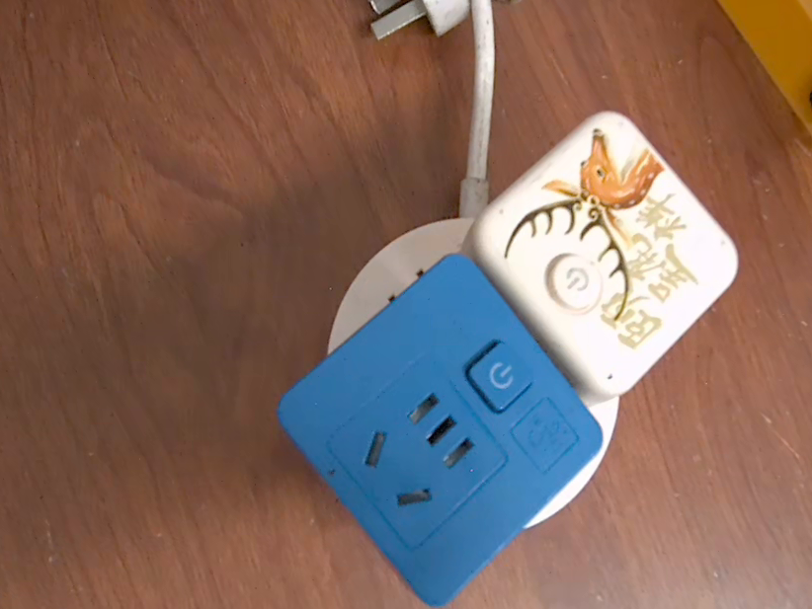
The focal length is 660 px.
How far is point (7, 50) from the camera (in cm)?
23.0
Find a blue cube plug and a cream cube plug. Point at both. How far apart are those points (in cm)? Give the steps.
Blue cube plug: at (438, 433), depth ≈ 15.8 cm
Cream cube plug: at (607, 253), depth ≈ 16.9 cm
Difference across the image ≈ 6.0 cm
Depth difference = 16.9 − 15.8 = 1.1 cm
Distance = √(difference across the image² + depth difference²) = √(6.0² + 1.1²) = 6.1 cm
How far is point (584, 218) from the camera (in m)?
0.17
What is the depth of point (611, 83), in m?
0.27
